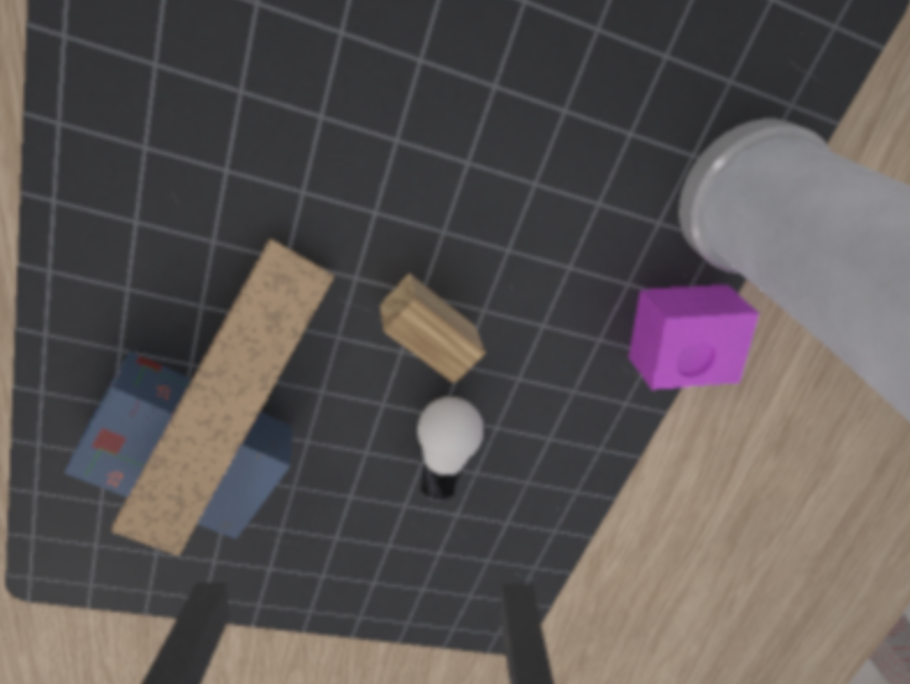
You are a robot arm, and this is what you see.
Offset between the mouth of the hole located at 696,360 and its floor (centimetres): 0.6
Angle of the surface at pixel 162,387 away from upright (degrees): 0
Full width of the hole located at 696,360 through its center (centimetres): 2.6
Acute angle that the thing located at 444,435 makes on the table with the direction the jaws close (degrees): 80
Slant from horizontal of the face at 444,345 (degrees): 0
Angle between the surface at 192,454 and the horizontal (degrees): 21
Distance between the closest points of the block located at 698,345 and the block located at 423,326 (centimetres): 11.1
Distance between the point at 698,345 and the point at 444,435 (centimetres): 17.3
